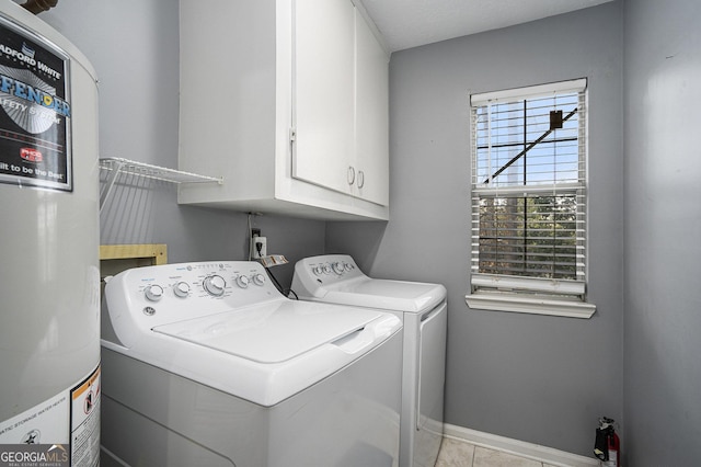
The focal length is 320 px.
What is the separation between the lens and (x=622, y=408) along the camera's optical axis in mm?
1684

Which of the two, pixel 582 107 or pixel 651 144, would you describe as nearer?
pixel 651 144

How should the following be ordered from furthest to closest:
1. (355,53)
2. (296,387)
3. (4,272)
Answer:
(355,53) > (296,387) > (4,272)

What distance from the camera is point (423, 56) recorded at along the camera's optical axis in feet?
6.97

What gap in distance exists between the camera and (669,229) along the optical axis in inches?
47.1

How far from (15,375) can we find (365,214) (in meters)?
1.51

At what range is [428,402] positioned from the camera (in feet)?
5.17

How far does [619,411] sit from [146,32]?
9.16 feet

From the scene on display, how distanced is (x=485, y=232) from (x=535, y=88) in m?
0.89

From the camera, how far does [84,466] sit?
23.2 inches

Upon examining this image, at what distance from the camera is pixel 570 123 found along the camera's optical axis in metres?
1.83

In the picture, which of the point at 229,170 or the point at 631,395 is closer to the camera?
the point at 229,170

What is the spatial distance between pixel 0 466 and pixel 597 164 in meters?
2.32

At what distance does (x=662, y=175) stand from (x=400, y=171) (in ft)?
4.26

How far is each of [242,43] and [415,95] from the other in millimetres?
1309

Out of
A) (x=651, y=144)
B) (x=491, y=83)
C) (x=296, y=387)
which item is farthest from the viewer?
(x=491, y=83)

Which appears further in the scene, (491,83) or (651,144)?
(491,83)

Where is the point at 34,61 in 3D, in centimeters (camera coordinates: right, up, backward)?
(-47, 25, -47)

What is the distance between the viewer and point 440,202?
81.6 inches

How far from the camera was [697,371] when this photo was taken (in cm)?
101

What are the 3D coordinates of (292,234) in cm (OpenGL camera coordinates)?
(-36, 0, -200)

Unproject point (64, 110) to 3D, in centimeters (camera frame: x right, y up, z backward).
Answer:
(-46, 20, -52)

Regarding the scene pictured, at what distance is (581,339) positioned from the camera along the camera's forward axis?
1756 millimetres
